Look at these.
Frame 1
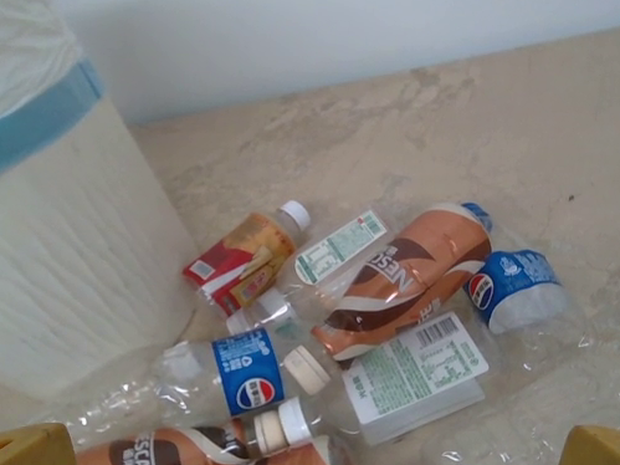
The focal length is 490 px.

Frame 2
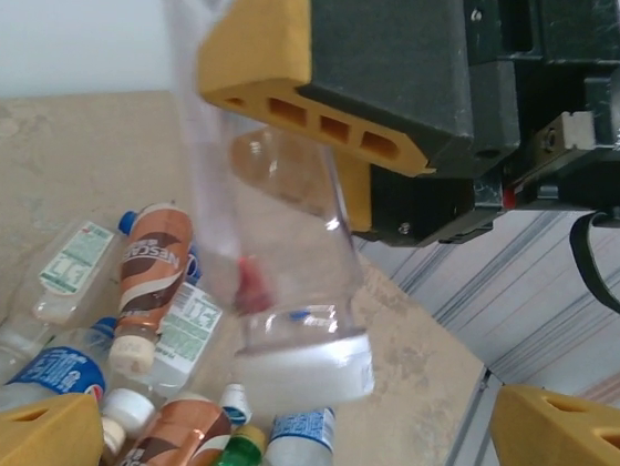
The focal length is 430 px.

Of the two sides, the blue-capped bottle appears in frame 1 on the right.
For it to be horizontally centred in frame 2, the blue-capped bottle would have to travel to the right.
